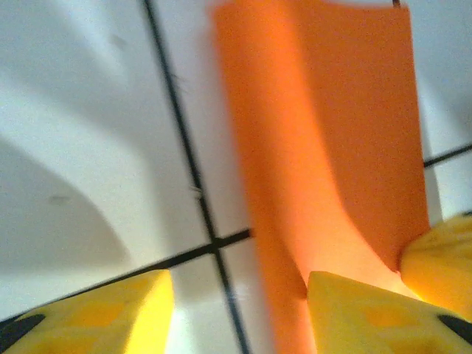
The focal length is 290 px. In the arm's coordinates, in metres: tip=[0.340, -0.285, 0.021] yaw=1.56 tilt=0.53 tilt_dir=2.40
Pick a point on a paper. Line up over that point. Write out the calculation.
Paper: pixel (332, 125)
Going straight down, the gripper lands at: (225, 269)
Offset right in the image ≈ 0.043 m
Offset up in the image ≈ 0.053 m
Image right, in the arm's axes = (cos(yaw), sin(yaw)) = (cos(1.56), sin(1.56)) = (0.011, 1.000)
Image up, in the arm's axes = (-sin(yaw), cos(yaw)) = (-1.000, 0.011)
Move = offset right × image right + offset up × image up = 0.043 × (0.011, 1.000) + 0.053 × (-1.000, 0.011) = (-0.053, 0.044) m
Goal = tip + move = (0.340, -0.285) + (-0.053, 0.044) = (0.287, -0.241) m
Distance to move = √((-0.053)² + 0.044²) = 0.069 m
Lined up before the move (within 0.02 m)? 0.069 ≥ 0.02, so no
